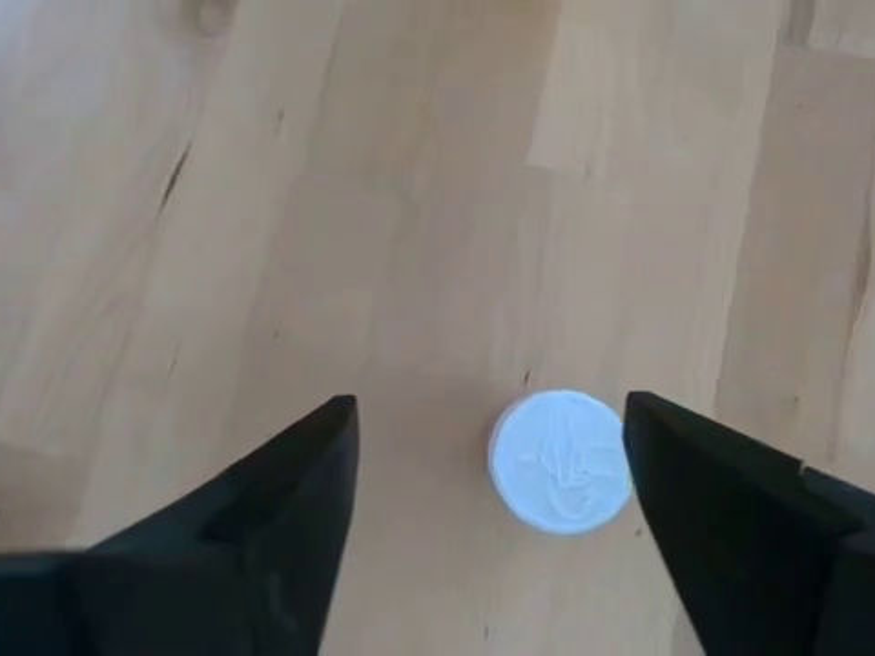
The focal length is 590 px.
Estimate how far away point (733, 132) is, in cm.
24.9
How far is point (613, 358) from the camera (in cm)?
23.6
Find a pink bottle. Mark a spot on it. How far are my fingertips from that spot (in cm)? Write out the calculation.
Where the fingertips would meet: at (501, 427), depth: about 10.9 cm
Pink bottle: at (556, 461), depth: about 15.6 cm
Ahead = object depth - fingertip depth = 15.6 - 10.9 = 4.7 cm
Right of the fingertips: about 1.9 cm
Down from the fingertips: about 1.7 cm
Distance = sqrt(ahead^2 + right^2 + down^2) = sqrt(4.7^2 + 1.9^2 + 1.7^2) = 5.3 cm
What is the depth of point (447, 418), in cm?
23.4
